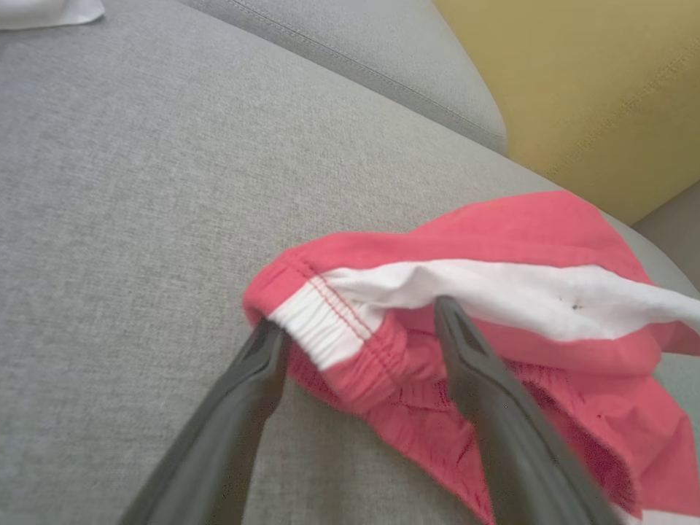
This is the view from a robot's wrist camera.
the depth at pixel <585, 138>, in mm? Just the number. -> 577
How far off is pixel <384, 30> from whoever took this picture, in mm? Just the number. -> 540
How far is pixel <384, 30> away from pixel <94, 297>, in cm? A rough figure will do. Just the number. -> 57
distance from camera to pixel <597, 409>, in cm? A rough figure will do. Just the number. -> 14
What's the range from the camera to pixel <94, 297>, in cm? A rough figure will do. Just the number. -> 12
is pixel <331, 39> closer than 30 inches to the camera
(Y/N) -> Y
